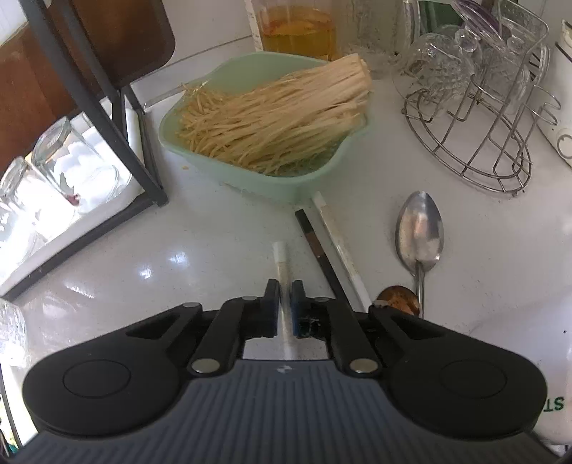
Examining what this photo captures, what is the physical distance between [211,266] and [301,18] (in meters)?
0.239

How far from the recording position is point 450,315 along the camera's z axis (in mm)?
158

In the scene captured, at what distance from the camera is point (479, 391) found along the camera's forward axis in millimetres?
41

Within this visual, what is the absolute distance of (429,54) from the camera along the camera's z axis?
0.169 m

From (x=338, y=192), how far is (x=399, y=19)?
7.93 inches

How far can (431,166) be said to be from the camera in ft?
0.706

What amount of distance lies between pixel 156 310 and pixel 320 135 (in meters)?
0.170

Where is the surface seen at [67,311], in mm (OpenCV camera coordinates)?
(-203, 80, 178)

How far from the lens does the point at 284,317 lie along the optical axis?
167 mm

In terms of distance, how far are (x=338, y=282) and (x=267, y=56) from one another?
0.669 ft

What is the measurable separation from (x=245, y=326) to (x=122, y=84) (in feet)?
0.750

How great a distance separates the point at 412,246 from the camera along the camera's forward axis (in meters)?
0.171

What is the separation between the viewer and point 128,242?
0.205 meters

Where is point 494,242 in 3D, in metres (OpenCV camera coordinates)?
(0.179, 0.015, 0.177)

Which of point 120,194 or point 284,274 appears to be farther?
point 120,194

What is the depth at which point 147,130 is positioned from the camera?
0.893ft

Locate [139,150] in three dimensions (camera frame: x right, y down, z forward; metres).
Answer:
(-0.139, -0.071, 0.222)

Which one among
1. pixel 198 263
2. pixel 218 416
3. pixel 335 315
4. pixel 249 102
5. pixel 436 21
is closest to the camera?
pixel 218 416

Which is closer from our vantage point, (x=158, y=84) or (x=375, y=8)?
(x=375, y=8)

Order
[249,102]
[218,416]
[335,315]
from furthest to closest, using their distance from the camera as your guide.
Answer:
1. [249,102]
2. [335,315]
3. [218,416]

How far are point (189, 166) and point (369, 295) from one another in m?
0.190

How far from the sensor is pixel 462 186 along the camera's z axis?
0.204 meters

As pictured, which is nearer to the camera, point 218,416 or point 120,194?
point 218,416
